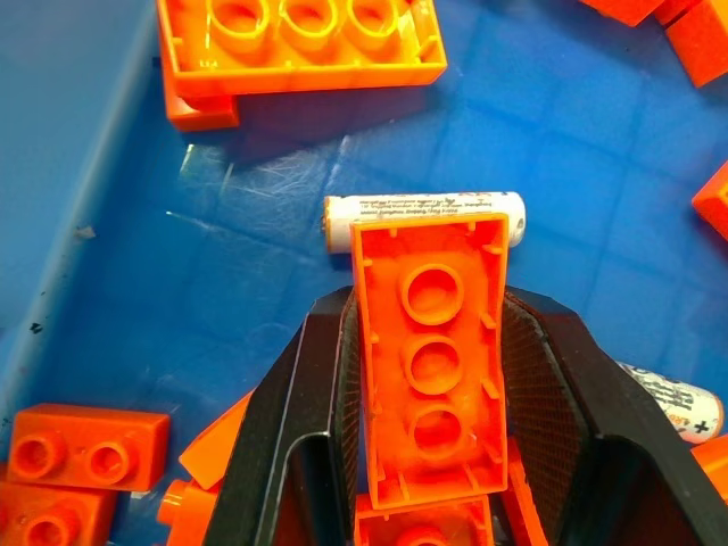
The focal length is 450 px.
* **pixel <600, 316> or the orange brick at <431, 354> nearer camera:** orange brick at <431, 354>
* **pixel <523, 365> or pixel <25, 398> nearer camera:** pixel <523, 365>
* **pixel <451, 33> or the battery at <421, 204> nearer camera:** battery at <421, 204>
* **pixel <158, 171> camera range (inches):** 4.4
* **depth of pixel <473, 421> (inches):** 3.7
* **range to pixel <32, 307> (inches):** 4.2
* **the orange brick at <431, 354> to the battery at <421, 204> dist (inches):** 1.4
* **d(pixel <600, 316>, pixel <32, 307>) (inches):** 5.8
